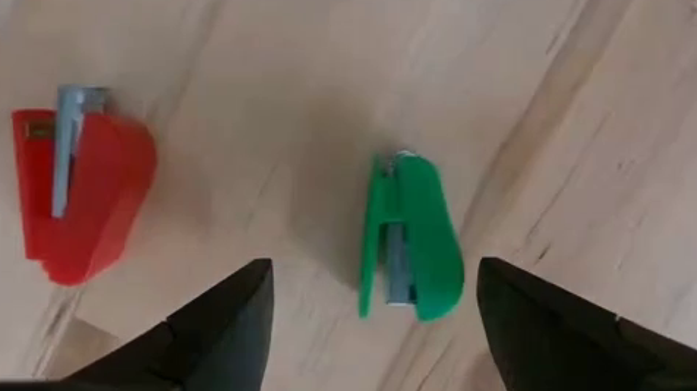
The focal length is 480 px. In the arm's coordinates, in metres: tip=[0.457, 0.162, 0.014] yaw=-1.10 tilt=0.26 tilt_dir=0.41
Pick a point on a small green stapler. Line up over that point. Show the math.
Small green stapler: at (410, 237)
Spot straight below the gripper: (380, 267)
Gap right in the picture ≈ 0.007 m
Gap up in the picture ≈ 0.009 m
Picture right, in the arm's axes = (cos(yaw), sin(yaw)) = (cos(-1.10), sin(-1.10)) = (0.454, -0.891)
Picture up, in the arm's axes = (-sin(yaw), cos(yaw)) = (0.891, 0.454)
Move = gap right × picture right + gap up × picture up = 0.007 × (0.454, -0.891) + 0.009 × (0.891, 0.454) = (0.011, -0.002) m
New position = tip + move = (0.457, 0.162) + (0.011, -0.002) = (0.468, 0.160) m
Length of the move = √(0.011² + (-0.002)²) = 0.011 m
Lined up before moving (within 0.02 m)? 0.011 < 0.02, so yes
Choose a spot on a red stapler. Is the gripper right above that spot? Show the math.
Red stapler: at (82, 195)
Spot straight below the gripper: (380, 267)
Gap right in the picture ≈ -0.069 m
Gap up in the picture ≈ 0.017 m
Picture right, in the arm's axes = (cos(yaw), sin(yaw)) = (cos(-1.10), sin(-1.10)) = (0.454, -0.891)
Picture up, in the arm's axes = (-sin(yaw), cos(yaw)) = (0.891, 0.454)
Move = gap right × picture right + gap up × picture up = -0.069 × (0.454, -0.891) + 0.017 × (0.891, 0.454) = (-0.016, 0.069) m
New position = tip + move = (0.457, 0.162) + (-0.016, 0.069) = (0.441, 0.231) m
Length of the move = √((-0.016)² + 0.069²) = 0.071 m
Lined up (within 0.02 m)? 0.071 ≥ 0.02, so no
